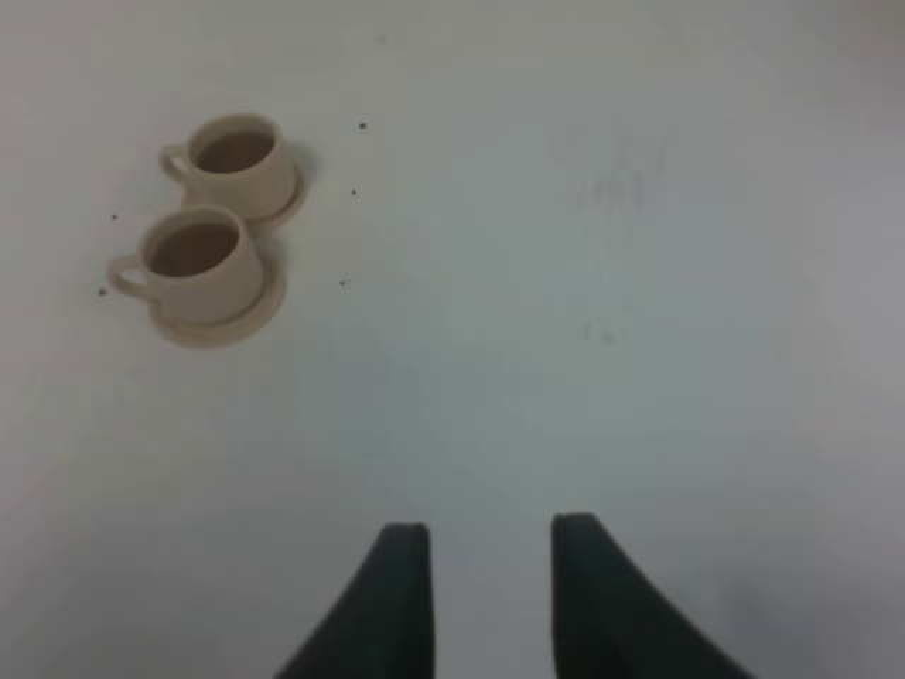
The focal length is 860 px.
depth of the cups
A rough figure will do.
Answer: 18 in
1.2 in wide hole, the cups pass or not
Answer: nope
